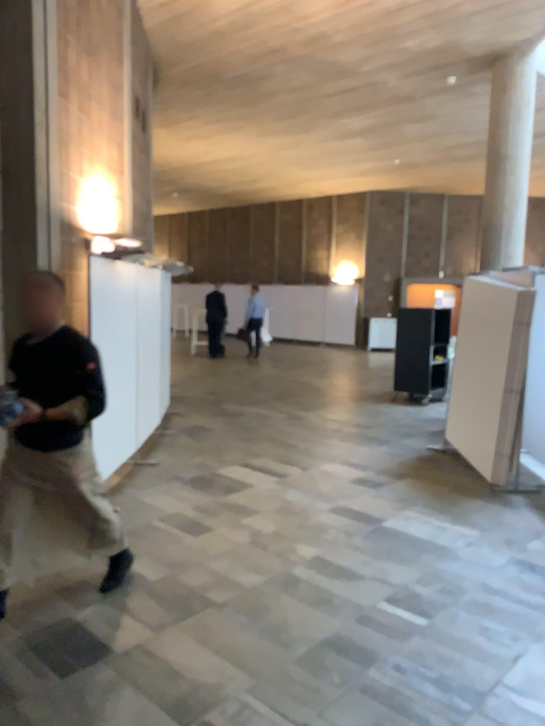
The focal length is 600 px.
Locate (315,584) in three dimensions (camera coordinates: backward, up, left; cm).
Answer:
(-350, -130, -24)

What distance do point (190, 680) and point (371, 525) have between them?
207 centimetres

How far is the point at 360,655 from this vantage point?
9.33 feet

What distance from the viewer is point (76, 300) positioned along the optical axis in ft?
15.7

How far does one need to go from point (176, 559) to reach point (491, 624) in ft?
6.12

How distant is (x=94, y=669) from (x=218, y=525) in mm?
1703

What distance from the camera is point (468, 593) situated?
3439 millimetres

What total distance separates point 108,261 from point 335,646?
3.45 metres

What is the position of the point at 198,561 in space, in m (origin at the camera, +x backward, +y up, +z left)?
(-3.74, -1.25, 0.47)

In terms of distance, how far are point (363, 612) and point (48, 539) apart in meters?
1.70

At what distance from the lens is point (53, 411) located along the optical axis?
285 cm

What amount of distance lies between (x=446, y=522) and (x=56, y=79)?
4252 mm

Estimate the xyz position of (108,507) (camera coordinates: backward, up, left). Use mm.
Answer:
(-3363, -823, 929)

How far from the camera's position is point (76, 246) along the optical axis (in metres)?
4.72

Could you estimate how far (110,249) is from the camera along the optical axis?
481cm

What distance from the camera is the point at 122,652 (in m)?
2.81

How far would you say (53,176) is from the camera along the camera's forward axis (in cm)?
433

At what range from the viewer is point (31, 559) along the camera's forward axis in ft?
9.89
